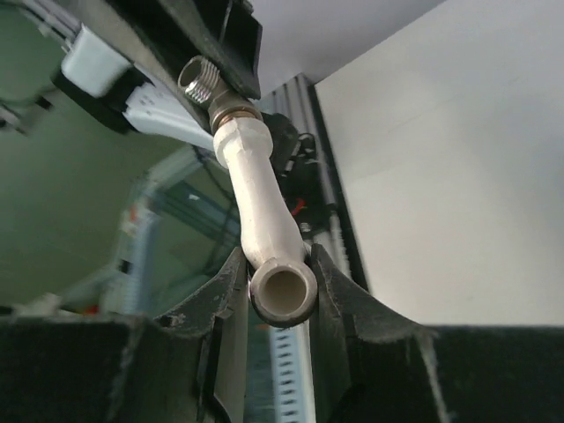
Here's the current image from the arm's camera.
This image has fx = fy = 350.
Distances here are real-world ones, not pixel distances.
The distance separating the spot at pixel <40, 204> and the spot at pixel <502, 319> is roughly one thousand two hundred twenty-seven millimetres.
The spot at pixel <66, 292> lies at roughly eight hundred forty-three millimetres from the camera.
Judging by eye, the spot at pixel <502, 319> is three hundred thirty millimetres from the camera.
The camera is separated from the spot at pixel <260, 313> by one hundred three millimetres.
Measured from the camera, the farther of the spot at pixel <327, 55> and the spot at pixel <40, 204> is the spot at pixel <40, 204>.
